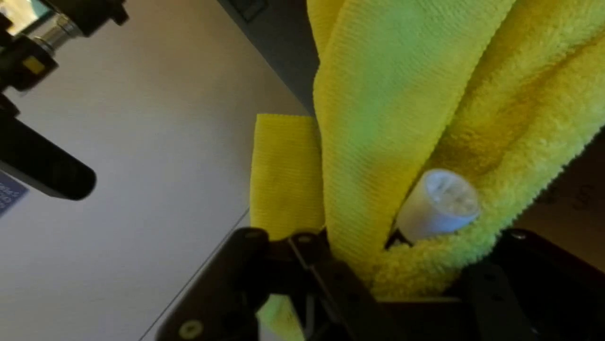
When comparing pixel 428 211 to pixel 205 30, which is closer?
pixel 428 211

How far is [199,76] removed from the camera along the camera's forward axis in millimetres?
962

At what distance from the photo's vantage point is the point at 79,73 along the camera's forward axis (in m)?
0.795

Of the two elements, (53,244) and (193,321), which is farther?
(53,244)

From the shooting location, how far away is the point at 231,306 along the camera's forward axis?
0.306ft

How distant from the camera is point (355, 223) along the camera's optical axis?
0.415 ft

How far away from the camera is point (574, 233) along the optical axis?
0.379 metres

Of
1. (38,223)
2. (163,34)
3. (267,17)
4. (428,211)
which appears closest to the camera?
(428,211)

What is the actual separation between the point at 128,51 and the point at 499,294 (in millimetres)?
961

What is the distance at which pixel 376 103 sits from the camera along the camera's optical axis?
0.406 feet

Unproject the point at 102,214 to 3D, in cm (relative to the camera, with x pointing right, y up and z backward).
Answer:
(-49.9, -10.5, -86.0)

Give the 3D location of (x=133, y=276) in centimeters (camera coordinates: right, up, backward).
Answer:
(-45.0, -27.6, -91.8)

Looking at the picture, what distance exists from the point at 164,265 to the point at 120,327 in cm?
17.7

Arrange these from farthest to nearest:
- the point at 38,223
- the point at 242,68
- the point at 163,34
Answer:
the point at 242,68, the point at 163,34, the point at 38,223

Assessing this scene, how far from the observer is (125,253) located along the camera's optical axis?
90.2cm

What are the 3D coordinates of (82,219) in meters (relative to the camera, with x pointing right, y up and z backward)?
(-0.533, -0.113, -0.832)

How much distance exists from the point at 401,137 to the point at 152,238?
948 millimetres

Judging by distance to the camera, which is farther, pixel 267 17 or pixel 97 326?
pixel 97 326

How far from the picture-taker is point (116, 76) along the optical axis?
842mm

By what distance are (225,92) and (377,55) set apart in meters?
0.947

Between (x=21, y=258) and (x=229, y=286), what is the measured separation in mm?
901

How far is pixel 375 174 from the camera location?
0.125 metres

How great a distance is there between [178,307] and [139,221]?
0.922 metres
